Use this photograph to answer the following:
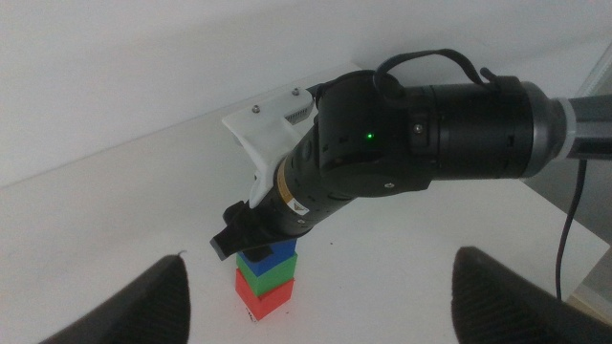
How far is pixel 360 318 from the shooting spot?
54.7 cm

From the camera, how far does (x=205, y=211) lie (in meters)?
0.645

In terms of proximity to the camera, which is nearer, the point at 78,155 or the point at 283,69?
the point at 78,155

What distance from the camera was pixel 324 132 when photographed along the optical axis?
9.57 inches

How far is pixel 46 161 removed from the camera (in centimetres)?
65.1

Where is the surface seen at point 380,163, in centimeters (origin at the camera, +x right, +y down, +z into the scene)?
(3.9, -0.4, 22.8)

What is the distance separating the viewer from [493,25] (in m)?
0.931

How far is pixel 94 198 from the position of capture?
0.642 metres

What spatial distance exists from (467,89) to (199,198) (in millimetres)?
502

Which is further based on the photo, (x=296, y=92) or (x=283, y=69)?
(x=283, y=69)

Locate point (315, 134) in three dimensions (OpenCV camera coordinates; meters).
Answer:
(0.006, -0.023, 0.259)

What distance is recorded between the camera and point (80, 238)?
1.934 ft

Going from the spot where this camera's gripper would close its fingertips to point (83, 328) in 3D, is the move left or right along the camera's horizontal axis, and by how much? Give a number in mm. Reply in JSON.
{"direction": "left", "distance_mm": 46}

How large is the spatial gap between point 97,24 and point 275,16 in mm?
310

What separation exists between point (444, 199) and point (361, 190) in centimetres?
50.1

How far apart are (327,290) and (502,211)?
33.5 cm

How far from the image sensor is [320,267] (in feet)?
1.947

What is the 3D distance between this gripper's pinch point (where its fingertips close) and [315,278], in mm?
474

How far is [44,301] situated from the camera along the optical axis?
0.519m

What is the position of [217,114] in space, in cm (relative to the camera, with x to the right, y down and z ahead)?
(-16.4, -10.8, 80.7)

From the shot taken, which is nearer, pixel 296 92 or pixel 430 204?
pixel 296 92

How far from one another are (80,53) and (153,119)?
17.0cm

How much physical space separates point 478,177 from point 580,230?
0.578m

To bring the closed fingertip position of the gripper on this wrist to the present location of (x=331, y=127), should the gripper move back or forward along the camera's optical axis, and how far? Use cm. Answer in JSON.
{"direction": "forward", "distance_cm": 12.0}

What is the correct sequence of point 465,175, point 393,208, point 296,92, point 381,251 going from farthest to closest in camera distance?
point 393,208
point 381,251
point 296,92
point 465,175

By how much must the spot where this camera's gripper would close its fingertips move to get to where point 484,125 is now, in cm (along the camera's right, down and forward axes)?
(8.9, -5.5, 10.6)

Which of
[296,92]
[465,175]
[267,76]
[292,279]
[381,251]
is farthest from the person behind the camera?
[267,76]
